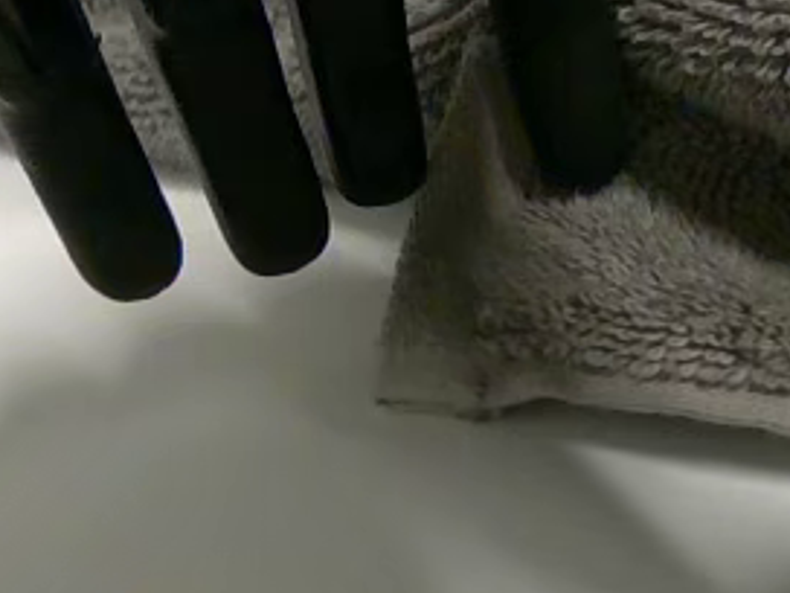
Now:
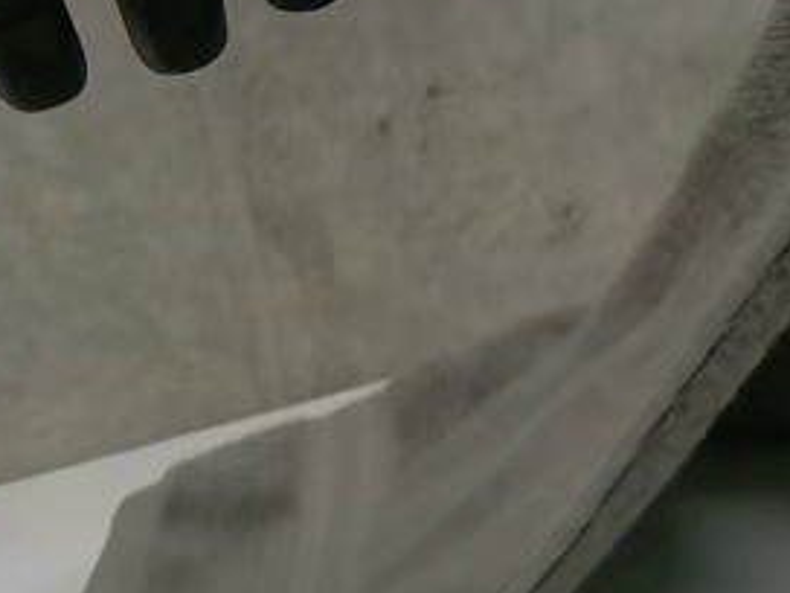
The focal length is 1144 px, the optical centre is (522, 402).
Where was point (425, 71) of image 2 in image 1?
out of view
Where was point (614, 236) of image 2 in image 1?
out of view
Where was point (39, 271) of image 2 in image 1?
out of view
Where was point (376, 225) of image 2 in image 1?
out of view
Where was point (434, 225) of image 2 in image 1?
out of view
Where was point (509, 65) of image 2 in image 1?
out of view
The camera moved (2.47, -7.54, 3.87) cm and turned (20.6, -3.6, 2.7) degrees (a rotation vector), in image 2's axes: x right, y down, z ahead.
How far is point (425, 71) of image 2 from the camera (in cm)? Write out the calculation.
Same point in image 1: out of view, so can't triangulate
Estimated depth ~ 69.7 cm
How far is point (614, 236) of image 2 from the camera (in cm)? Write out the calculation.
Same point in image 1: out of view, so can't triangulate
Estimated depth ~ 77.0 cm
